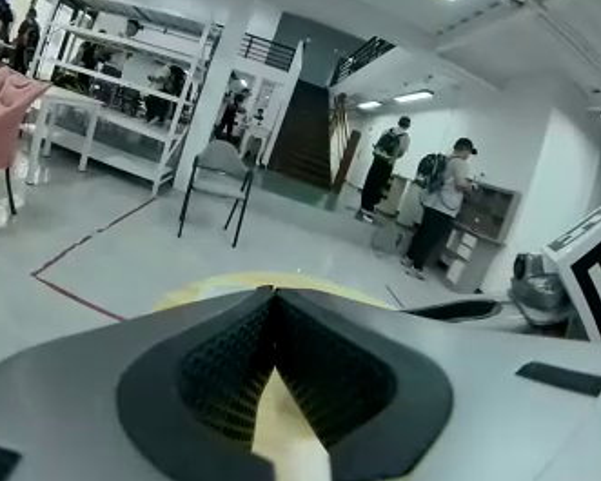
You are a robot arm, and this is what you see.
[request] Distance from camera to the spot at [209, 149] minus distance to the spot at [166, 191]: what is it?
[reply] Approximately -0.61 m
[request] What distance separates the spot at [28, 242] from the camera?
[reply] Approximately 1.18 m
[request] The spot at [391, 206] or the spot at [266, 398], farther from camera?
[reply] The spot at [391, 206]
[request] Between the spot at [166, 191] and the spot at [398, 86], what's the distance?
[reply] Approximately 4.34 m
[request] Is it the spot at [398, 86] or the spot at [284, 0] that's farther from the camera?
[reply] The spot at [398, 86]
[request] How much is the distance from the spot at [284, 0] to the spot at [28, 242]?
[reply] Approximately 3.52 m
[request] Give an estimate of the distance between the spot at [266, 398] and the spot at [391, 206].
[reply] Approximately 5.19 m
